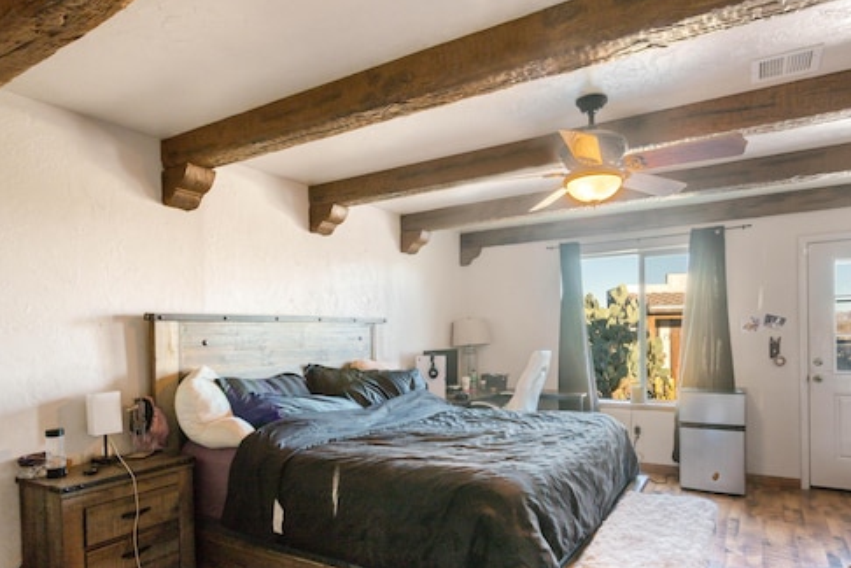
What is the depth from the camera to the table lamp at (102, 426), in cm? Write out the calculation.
Opposite edges: (102, 391), (107, 461)
Real size parallel to the image plane ~ 32.4 cm
Apparent size = sqrt((107 - 102)**2 + (461 - 391)**2) = 70 px
Focal length ~ 540 px
Distance = focal length * real size / apparent size = 540 * 32.4 / 70 = 249.9 cm
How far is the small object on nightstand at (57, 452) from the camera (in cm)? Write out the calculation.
Opposite edges: (55, 427), (56, 478)
Real size parallel to the image plane ~ 21.7 cm
Apparent size = sqrt((56 - 55)**2 + (478 - 427)**2) = 51 px
Distance = focal length * real size / apparent size = 540 * 21.7 / 51 = 229.8 cm
